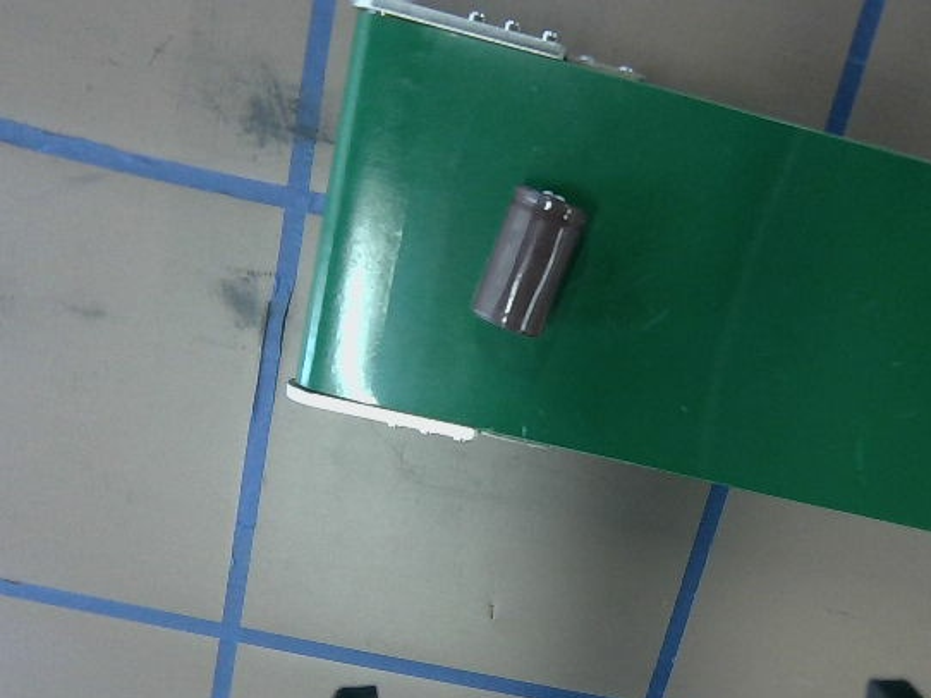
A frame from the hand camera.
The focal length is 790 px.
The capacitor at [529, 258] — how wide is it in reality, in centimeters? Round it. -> Close to 3 cm.
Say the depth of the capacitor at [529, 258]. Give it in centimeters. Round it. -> 30 cm from the camera.
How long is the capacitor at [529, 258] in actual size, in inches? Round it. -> About 2 in.
